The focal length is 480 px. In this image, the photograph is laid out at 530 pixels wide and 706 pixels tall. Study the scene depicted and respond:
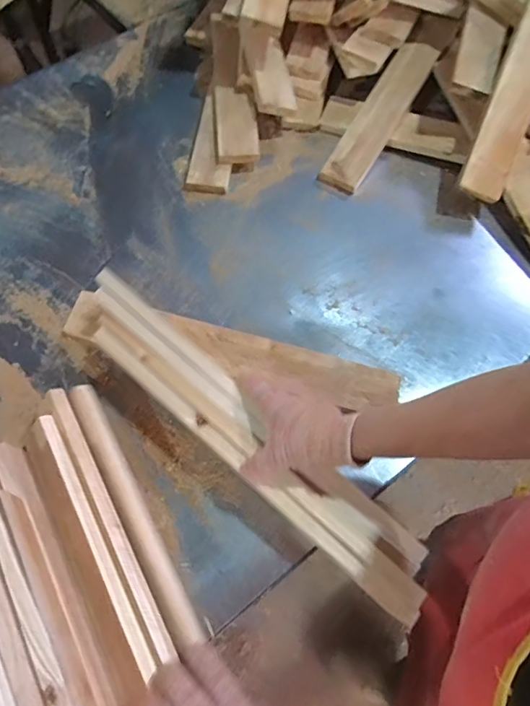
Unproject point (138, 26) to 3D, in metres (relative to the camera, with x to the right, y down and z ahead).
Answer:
(-0.285, -0.738, 1.084)

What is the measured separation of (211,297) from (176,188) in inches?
9.33

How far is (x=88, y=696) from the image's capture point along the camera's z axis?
459mm

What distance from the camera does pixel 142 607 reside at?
0.516 metres

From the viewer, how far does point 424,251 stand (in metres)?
0.813

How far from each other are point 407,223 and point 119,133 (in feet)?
1.857

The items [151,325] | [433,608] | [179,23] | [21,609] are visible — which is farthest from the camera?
[179,23]

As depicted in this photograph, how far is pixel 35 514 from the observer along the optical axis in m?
0.551

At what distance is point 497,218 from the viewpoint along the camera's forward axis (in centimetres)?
81.8

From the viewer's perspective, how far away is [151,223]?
813 mm

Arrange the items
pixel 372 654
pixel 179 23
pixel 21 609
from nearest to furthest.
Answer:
pixel 21 609
pixel 179 23
pixel 372 654

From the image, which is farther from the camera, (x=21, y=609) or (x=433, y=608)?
(x=433, y=608)

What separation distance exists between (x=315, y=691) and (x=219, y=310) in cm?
99.5

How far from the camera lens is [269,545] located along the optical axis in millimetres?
596

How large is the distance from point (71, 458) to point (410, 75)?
0.891 m

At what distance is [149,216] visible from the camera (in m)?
0.819

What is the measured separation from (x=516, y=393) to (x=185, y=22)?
3.468 feet

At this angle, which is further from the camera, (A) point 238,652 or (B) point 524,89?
(A) point 238,652

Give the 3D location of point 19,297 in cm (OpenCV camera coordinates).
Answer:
(-38.2, -8.6, 74.9)

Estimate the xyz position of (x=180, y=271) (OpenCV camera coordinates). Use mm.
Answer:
(-135, -132, 771)

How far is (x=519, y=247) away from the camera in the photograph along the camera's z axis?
788 millimetres

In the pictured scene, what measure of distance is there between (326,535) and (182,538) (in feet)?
0.604

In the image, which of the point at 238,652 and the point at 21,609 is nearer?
the point at 21,609
